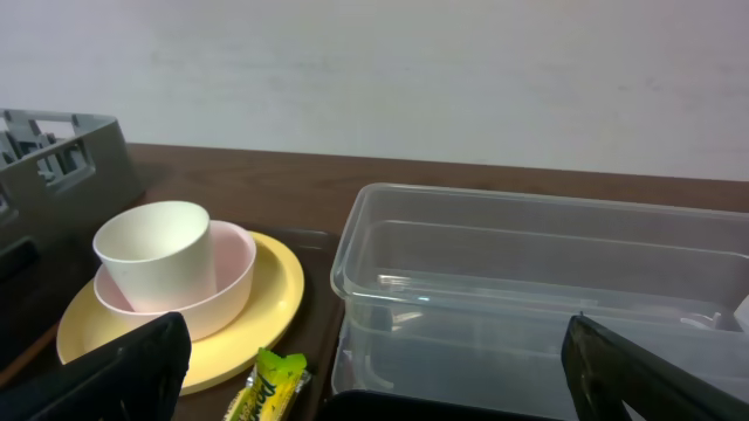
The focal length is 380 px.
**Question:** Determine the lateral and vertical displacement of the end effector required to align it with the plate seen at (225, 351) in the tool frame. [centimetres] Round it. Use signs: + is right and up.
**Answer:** (-11, -14)

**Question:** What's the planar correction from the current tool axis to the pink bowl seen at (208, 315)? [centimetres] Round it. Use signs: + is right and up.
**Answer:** (-12, -12)

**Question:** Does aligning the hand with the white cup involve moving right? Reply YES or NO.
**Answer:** NO

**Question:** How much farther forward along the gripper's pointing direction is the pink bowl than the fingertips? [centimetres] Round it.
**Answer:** 15

